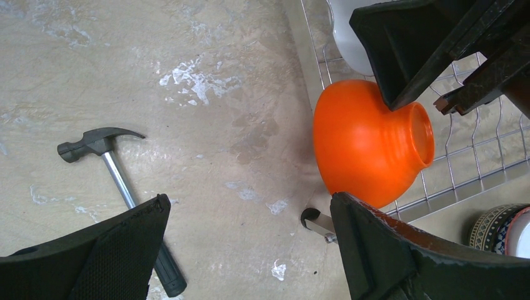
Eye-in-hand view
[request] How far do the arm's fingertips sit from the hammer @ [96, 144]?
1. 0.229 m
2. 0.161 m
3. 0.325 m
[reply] 2.
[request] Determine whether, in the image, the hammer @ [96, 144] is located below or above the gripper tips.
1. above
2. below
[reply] 1.
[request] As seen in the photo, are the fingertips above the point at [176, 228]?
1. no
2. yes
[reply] 2.
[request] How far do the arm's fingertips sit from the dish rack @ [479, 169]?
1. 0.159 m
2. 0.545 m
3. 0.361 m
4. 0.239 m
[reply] 3.
